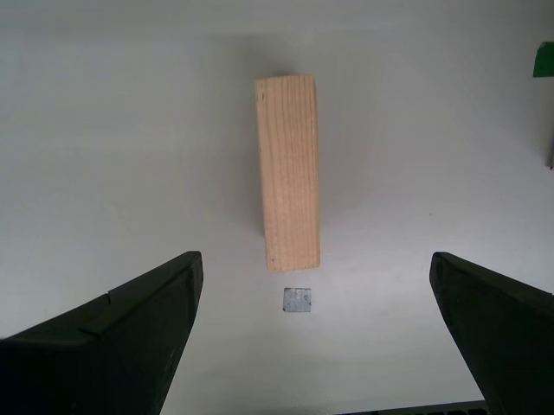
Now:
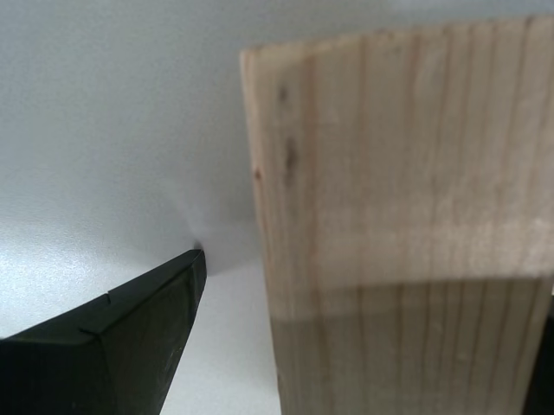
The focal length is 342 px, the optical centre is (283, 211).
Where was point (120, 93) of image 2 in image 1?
[204, 102]
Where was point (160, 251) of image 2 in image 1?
[210, 166]
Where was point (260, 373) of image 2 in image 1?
[249, 234]
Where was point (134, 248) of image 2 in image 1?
[199, 165]
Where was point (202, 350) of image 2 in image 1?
[223, 220]
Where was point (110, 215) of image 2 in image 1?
[192, 149]
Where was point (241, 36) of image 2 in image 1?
[247, 84]
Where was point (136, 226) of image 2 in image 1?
[202, 155]
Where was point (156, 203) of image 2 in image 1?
[211, 144]
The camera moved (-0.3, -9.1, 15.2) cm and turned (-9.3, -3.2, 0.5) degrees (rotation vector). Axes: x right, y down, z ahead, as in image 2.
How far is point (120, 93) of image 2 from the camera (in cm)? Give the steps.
In image 1: (204, 102)
Lens distortion: small
With the camera's turn undone = (204, 102) rotated by (9.3, 3.2, -0.5) degrees = (218, 39)
Disparity in x = 218 - 120 = 98 px
Pixels from centre = 218 - 283 = -65 px
Depth = (focal length × move right - pixels from centre × move ahead) / disparity = (342 × (-0.3) - (-65) × 15.2) / 98 = (-102.6 - (-988)) / 98 = 885.4 / 98 = 9.0 cm
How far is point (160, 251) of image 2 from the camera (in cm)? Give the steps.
In image 1: (210, 166)
Lens distortion: small
With the camera's turn undone = (210, 166) rotated by (9.3, 3.2, -0.5) degrees = (227, 109)
Disparity in y = 109 - 251 = -142 px
Pixels from centre = 109 - 211 = -102 px
Depth = (focal length × move down - pixels from centre × move ahead) / disparity = (342 × (-9.1) - (-102) × 15.2) / (-142) = (-3112.2 - (-1550.4)) / (-142) = -1561.8 / (-142) = 11.0 cm
